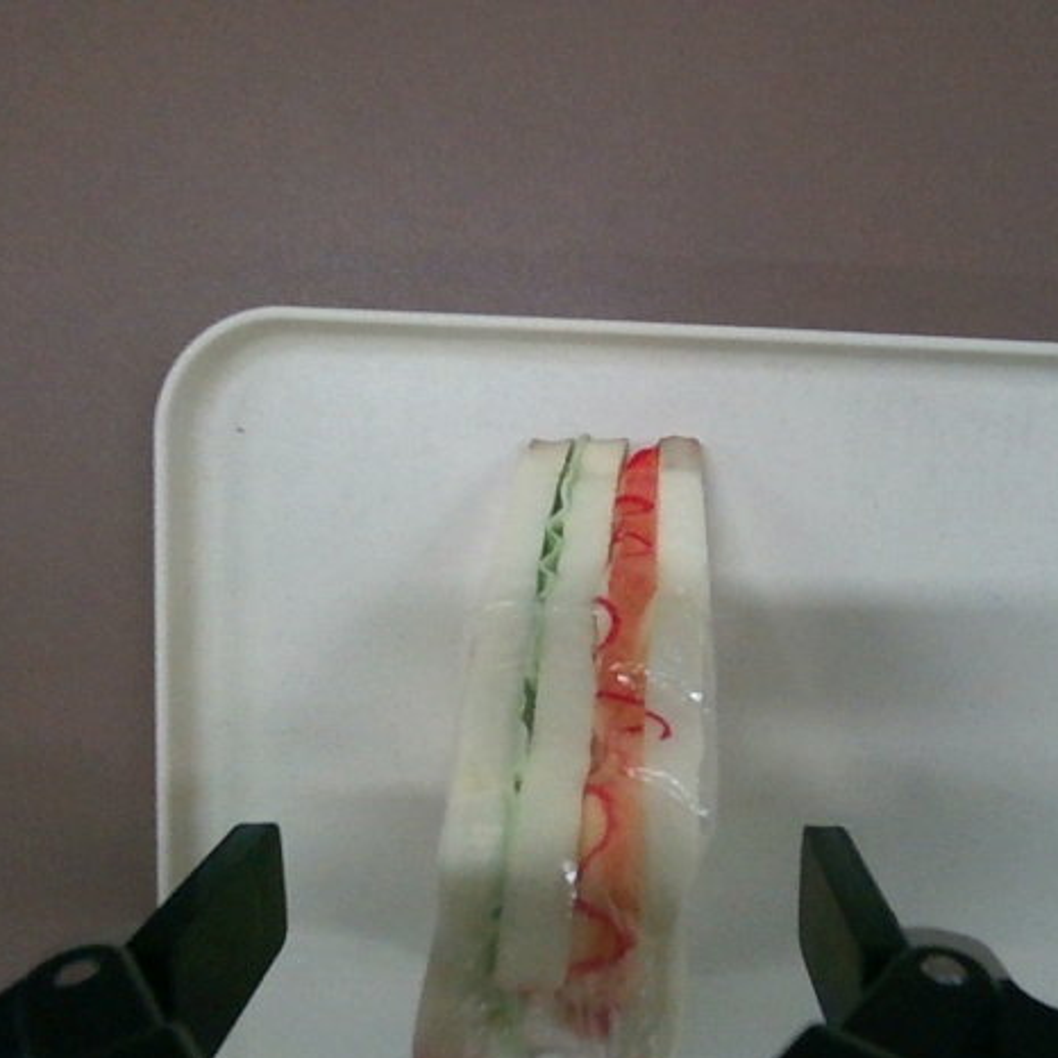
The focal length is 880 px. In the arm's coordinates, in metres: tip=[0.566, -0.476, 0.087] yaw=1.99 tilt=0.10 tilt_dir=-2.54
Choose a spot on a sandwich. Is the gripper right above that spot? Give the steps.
Sandwich: at (589, 752)
Going straight down, the gripper lands at: (549, 838)
Offset right in the image ~ 0.007 m
Offset up in the image ~ 0.016 m
Image right, in the arm's axes = (cos(yaw), sin(yaw)) = (cos(1.99), sin(1.99)) = (-0.407, 0.913)
Image up, in the arm's axes = (-sin(yaw), cos(yaw)) = (-0.913, -0.407)
Move = offset right * image right + offset up * image up = 0.007 * (-0.407, 0.913) + 0.016 * (-0.913, -0.407) = (-0.017, 0.000) m
New position = tip + move = (0.566, -0.476) + (-0.017, 0.000) = (0.549, -0.476) m
Distance to move = sqrt((-0.017)**2 + 0.000**2) = 0.017 m
Lined up (within 0.02 m)? 0.017 < 0.02, so yes
